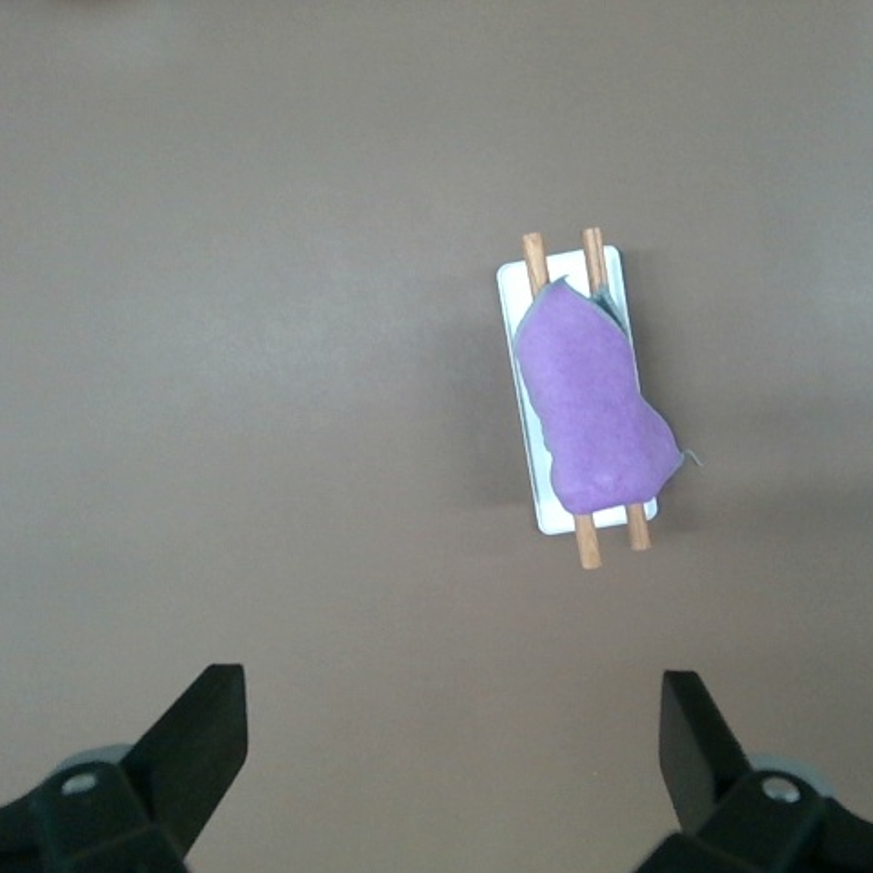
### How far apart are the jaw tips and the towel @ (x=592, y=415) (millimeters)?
353

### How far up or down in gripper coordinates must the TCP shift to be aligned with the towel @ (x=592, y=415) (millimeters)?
up by 53

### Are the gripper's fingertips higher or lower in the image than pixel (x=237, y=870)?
higher

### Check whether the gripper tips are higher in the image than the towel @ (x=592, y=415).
no

